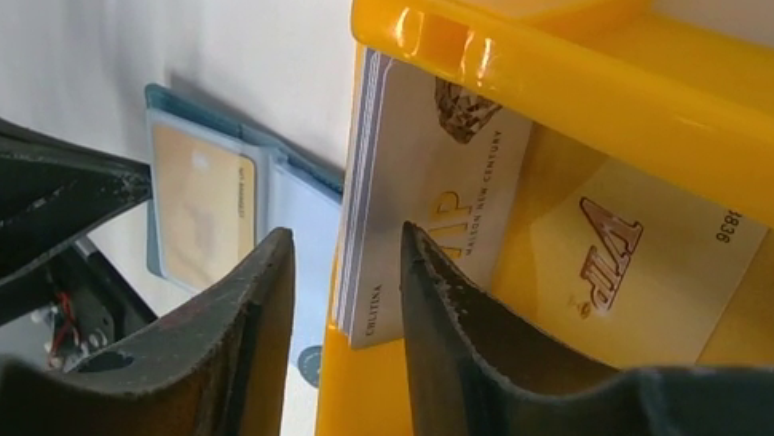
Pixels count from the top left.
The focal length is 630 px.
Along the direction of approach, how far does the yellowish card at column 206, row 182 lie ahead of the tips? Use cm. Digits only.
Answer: 6.6
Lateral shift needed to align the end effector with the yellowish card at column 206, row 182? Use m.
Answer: left by 0.056
